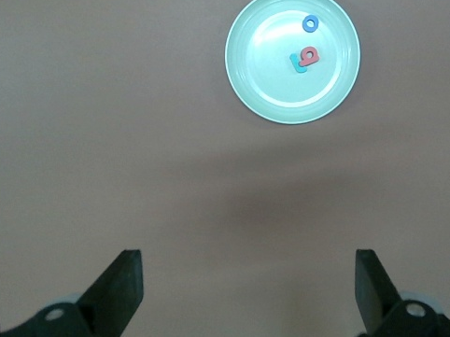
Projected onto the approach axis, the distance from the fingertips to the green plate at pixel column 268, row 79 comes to 39.8cm.
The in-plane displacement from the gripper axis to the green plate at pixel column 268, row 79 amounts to 0.3cm to the right and 9.0cm up.
